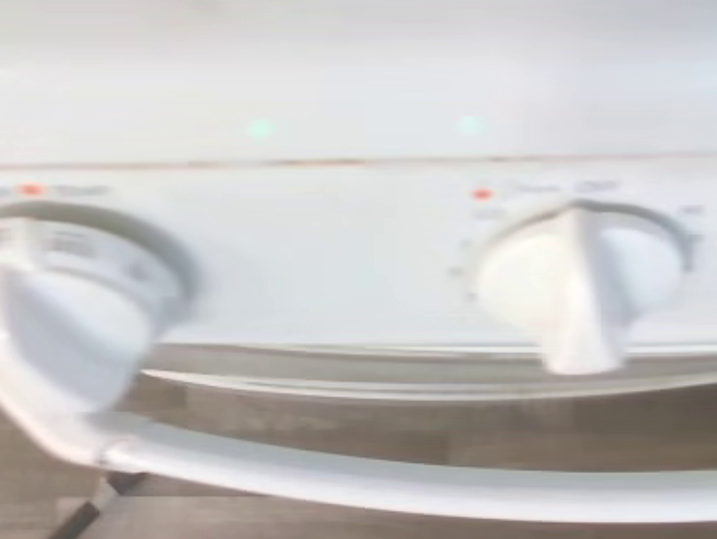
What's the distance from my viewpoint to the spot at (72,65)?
The spot at (72,65) appears at a camera distance of 22 cm.

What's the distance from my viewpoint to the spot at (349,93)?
The spot at (349,93) appears at a camera distance of 23 cm.

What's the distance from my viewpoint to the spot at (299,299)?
The spot at (299,299) appears at a camera distance of 30 cm.

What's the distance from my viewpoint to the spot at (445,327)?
The spot at (445,327) appears at a camera distance of 31 cm.

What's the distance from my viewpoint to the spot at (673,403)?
The spot at (673,403) appears at a camera distance of 117 cm.

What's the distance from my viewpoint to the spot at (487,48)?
The spot at (487,48) appears at a camera distance of 23 cm.

